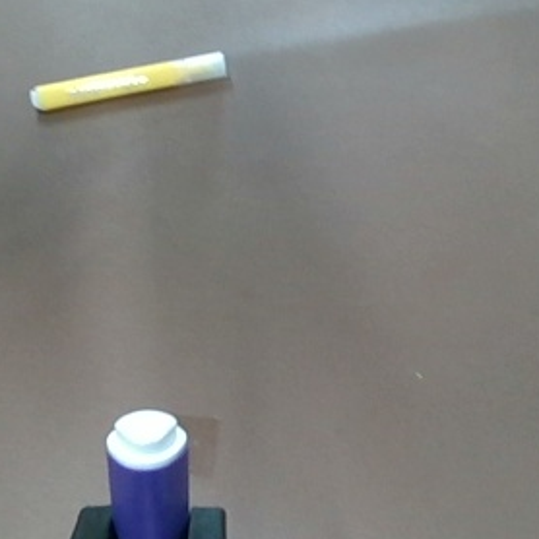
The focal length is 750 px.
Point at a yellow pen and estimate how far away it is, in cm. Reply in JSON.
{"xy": [152, 76], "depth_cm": 50.9}
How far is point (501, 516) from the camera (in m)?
0.327
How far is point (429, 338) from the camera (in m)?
0.380
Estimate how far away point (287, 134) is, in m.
0.476
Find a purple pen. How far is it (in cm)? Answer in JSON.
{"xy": [148, 444], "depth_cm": 14.0}
